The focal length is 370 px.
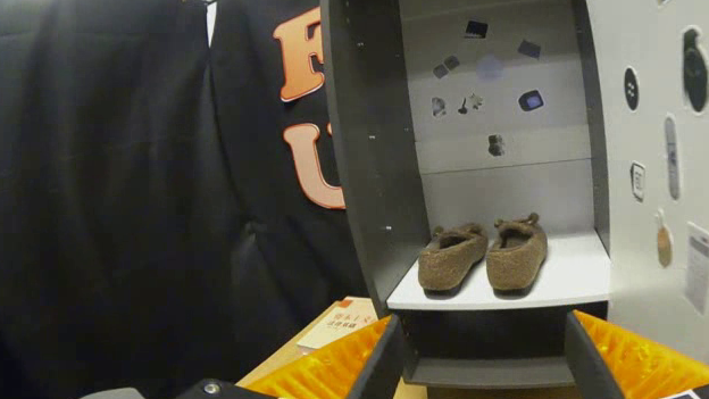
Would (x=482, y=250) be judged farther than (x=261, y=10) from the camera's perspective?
No

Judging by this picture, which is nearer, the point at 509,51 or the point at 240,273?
the point at 509,51

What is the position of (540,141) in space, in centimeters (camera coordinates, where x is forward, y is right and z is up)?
(63.7, 35.0, 12.6)

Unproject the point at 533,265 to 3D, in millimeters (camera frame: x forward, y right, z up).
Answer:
(483, 249, -115)

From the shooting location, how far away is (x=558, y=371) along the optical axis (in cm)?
51.7

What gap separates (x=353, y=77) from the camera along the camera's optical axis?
0.529 meters

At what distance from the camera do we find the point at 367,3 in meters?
0.558

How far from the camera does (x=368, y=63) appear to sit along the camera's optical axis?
568mm

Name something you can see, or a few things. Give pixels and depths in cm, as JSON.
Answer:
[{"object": "shoe cabinet", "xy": [363, 117], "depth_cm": 55.7}, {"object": "white shelf", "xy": [573, 276], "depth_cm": 48.0}]

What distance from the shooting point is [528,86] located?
0.619 metres

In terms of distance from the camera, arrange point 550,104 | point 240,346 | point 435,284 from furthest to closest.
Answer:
point 240,346
point 550,104
point 435,284

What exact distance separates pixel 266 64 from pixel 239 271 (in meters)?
0.769

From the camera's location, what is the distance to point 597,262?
497mm

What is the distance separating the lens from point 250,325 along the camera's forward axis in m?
1.183

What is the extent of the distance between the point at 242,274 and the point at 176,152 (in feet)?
1.607

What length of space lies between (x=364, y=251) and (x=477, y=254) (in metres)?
0.186

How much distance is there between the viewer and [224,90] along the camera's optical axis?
48.27 inches

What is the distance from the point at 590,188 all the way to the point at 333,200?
2.364ft
